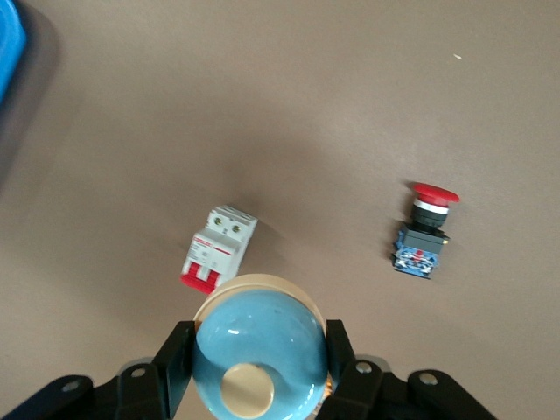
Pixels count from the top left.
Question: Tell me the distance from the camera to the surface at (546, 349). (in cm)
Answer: 31.7 centimeters

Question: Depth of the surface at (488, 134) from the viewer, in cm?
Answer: 29.1 centimeters

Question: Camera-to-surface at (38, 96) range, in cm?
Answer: 34.8 centimeters

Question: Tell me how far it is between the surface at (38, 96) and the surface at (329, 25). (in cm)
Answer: 30.2 centimeters

